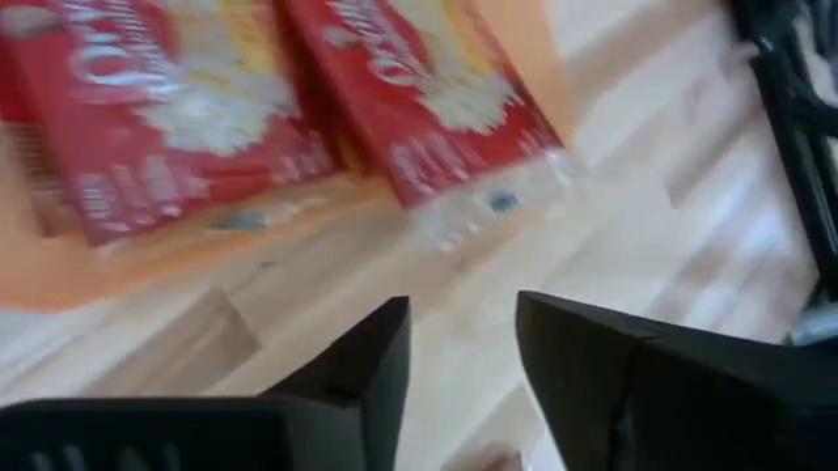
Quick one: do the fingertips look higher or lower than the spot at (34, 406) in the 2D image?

The fingertips are higher in the 2D image.

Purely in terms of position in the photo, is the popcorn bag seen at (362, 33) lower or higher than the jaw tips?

In the photo, the popcorn bag seen at (362, 33) appears higher than the jaw tips.

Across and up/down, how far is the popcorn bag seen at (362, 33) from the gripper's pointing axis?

You'd move 1.6 inches to the left and 3.1 inches up.

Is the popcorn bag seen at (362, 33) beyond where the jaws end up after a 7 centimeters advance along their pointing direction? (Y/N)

Y

